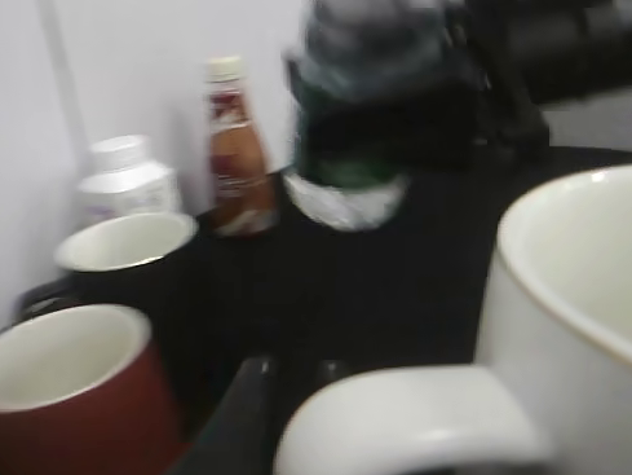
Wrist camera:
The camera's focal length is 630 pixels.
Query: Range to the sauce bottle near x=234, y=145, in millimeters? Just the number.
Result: 576
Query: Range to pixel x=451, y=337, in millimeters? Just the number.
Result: 413
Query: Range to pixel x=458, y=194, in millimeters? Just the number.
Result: 634
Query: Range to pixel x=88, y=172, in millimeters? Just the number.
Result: 566
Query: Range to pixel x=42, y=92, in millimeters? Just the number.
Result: 516
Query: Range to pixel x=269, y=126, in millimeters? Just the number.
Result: 791
